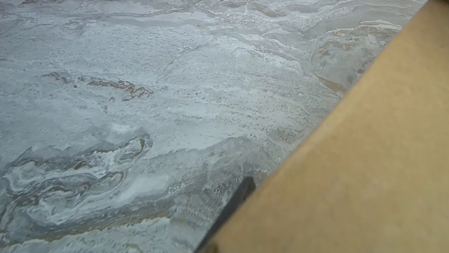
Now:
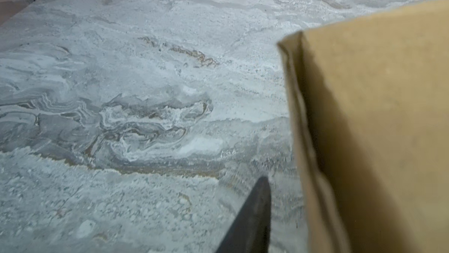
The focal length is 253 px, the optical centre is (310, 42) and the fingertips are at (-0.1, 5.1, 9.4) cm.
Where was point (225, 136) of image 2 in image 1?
[170, 171]
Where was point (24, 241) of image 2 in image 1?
out of view
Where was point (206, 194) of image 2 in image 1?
[157, 236]
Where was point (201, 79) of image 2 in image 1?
[134, 113]
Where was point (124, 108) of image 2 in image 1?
[38, 164]
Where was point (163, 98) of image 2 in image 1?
[89, 142]
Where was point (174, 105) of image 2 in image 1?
[105, 148]
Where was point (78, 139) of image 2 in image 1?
out of view
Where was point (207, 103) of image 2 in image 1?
[145, 138]
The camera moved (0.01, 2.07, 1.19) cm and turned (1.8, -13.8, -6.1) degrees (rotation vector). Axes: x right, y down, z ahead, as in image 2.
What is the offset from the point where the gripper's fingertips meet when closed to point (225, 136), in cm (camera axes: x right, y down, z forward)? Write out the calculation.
In image 1: (170, 171)
Lens distortion: small, but non-square pixels can throw off triangulation
Depth by eye ~ 21.5 cm
Right of the camera ~ -7.3 cm
Down from the camera ~ 7.4 cm
From the fingertips = (right, down, depth) - fingertips = (-7.3, 7.4, 21.5) - (-0.1, 5.1, 9.4) = (-7.2, 2.3, 12.1) cm
Would the fingertips close on that exact spot? no
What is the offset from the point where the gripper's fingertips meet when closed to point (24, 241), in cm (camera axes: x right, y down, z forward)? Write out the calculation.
In image 1: out of view, so can't triangulate
Depth by eye ~ 16.4 cm
Right of the camera ~ -18.7 cm
Down from the camera ~ 12.1 cm
From the fingertips = (right, down, depth) - fingertips = (-18.7, 12.1, 16.4) - (-0.1, 5.1, 9.4) = (-18.6, 7.0, 7.0) cm
Would the fingertips close on that exact spot? no
